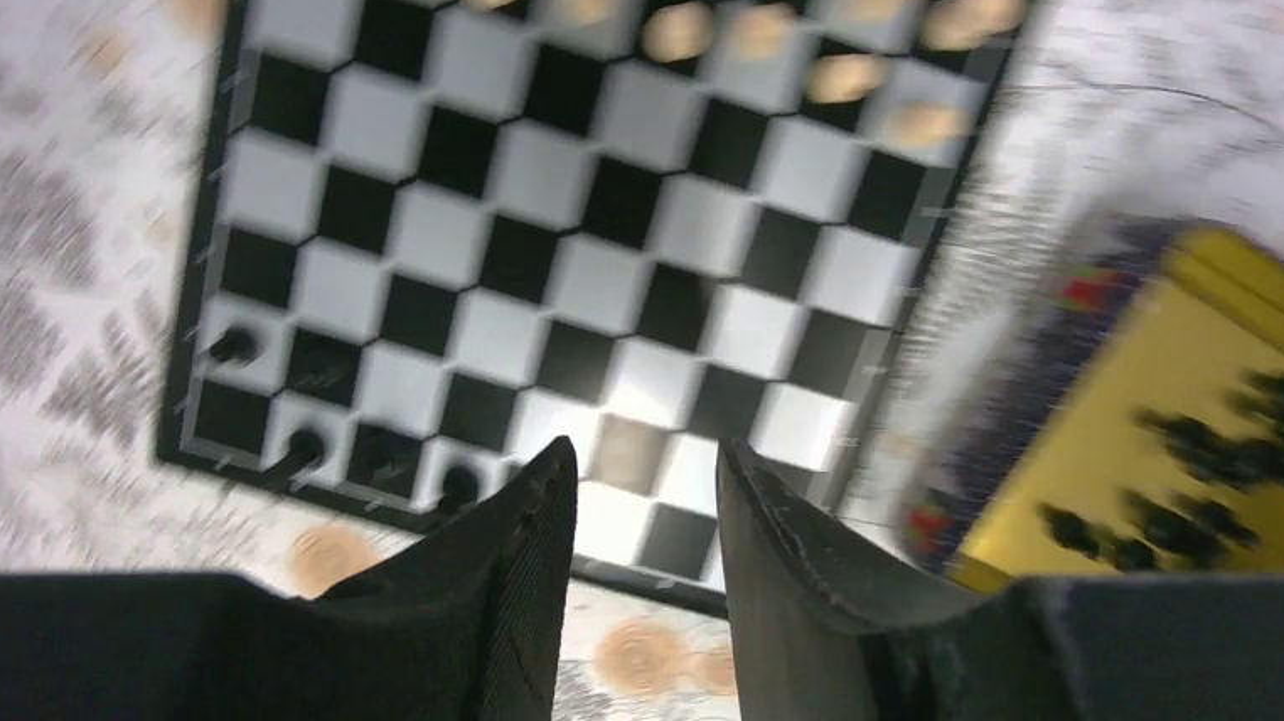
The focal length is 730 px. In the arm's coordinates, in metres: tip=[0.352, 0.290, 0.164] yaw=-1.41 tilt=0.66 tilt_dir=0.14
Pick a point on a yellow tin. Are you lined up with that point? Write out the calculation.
Yellow tin: pixel (1210, 322)
Going straight down, the gripper lands at: (646, 335)
Error right in the picture ≈ 0.237 m
Error up in the picture ≈ 0.000 m
Picture right, in the arm's axes = (cos(yaw), sin(yaw)) = (cos(-1.41), sin(-1.41)) = (0.160, -0.987)
Picture up, in the arm's axes = (-sin(yaw), cos(yaw)) = (0.987, 0.160)
Move = error right × picture right + error up × picture up = 0.237 × (0.160, -0.987) + 0.000 × (0.987, 0.160) = (0.038, -0.234) m
Target = tip + move = (0.352, 0.290) + (0.038, -0.234) = (0.390, 0.056) m
Distance to move = √(0.038² + (-0.234)²) = 0.237 m
Lined up (within 0.02 m)? 0.237 ≥ 0.02, so no
